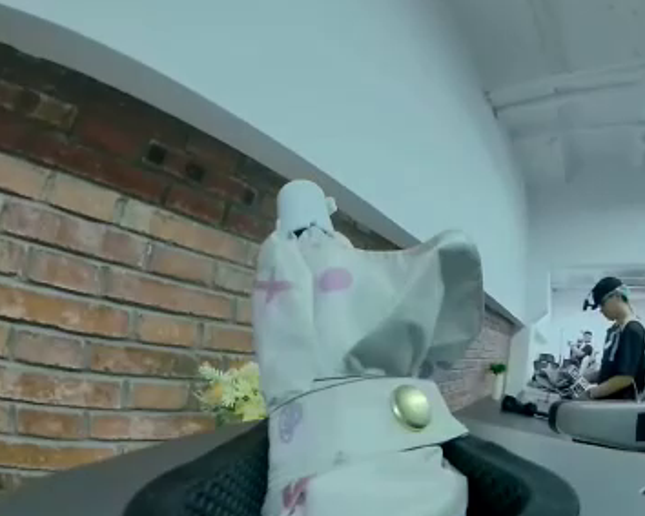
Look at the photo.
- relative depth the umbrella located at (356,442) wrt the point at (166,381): -14 inches
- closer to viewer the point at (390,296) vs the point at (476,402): The point at (390,296)
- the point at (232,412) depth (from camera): 16 inches
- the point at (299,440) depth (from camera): 2 inches
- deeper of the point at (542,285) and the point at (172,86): The point at (542,285)
